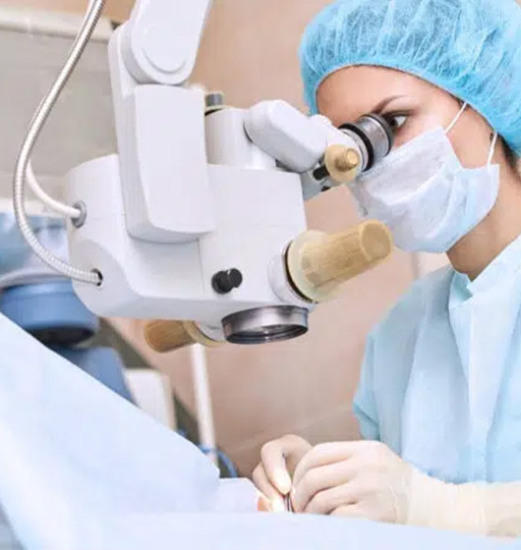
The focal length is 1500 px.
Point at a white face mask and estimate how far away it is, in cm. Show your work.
Pixel: (427, 192)
Edges: (356, 200), (497, 183)
Apparent size = √((497 − 356)² + (200 − 183)²) = 142 px
True size ≈ 14.9 cm
Depth = focal length × true size ÷ apparent size = 1500 × 14.9 ÷ 142 = 157.4 cm
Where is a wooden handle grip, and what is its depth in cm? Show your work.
Pixel: (336, 257)
Edges: (291, 277), (390, 234)
Apparent size = √((390 − 291)² + (277 − 234)²) = 108 px
True size ≈ 9.1 cm
Depth = focal length × true size ÷ apparent size = 1500 × 9.1 ÷ 108 = 126.4 cm
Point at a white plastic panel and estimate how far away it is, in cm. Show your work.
Pixel: (166, 166)
Edges: (160, 85), (170, 241)
Apparent size = √((170 − 160)² + (241 − 85)²) = 156 px
True size ≈ 12.7 cm
Depth = focal length × true size ÷ apparent size = 1500 × 12.7 ÷ 156 = 122.1 cm
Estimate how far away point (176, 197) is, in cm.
122.8
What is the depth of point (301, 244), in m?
1.290
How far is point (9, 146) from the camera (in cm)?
199.1
